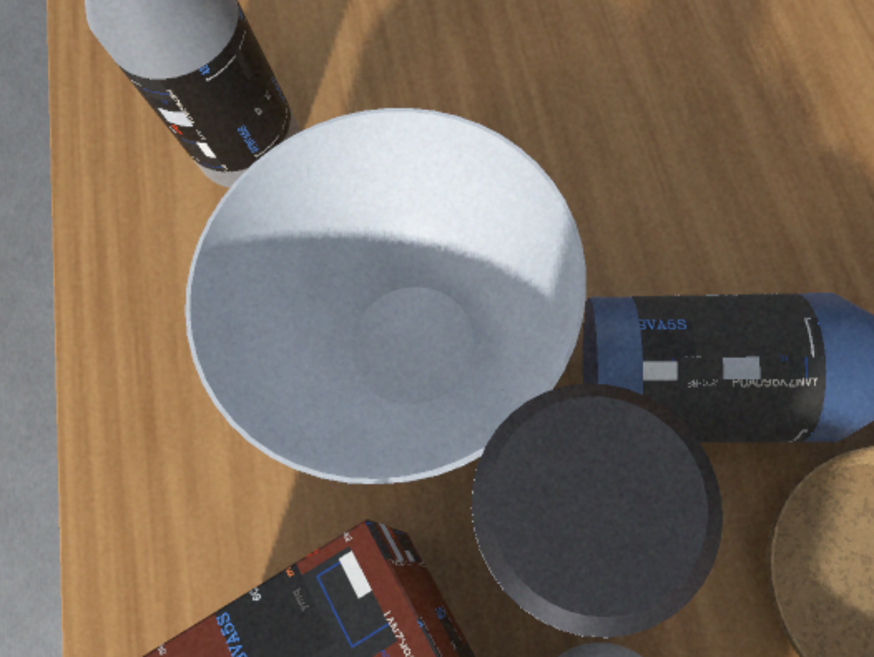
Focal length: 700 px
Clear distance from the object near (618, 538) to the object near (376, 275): 0.5 centimeters
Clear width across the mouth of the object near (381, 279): 13.2 centimeters
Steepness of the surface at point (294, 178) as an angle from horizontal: 73 deg
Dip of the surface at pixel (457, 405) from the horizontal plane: 49 deg
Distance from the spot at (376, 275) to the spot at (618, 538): 18.7 centimeters
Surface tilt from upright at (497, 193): 24 deg
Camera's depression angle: 70 deg
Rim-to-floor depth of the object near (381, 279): 7.1 centimeters
